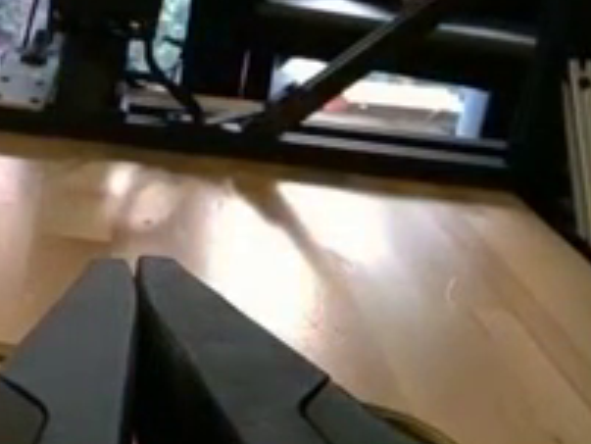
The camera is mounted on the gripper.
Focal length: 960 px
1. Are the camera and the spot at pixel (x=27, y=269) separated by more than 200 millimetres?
Yes.
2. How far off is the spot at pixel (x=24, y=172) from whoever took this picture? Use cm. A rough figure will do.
67
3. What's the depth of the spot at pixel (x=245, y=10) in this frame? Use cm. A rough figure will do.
114
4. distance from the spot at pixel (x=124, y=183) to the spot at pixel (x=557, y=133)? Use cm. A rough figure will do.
35
